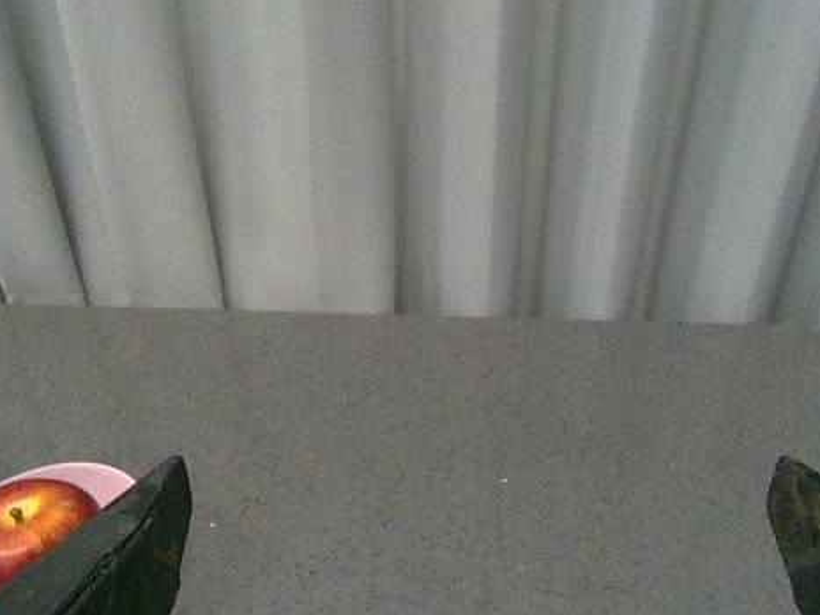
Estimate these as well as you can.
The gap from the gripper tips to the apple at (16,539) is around 35.2 cm.
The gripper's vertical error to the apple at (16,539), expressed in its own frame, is 21.4 cm down.
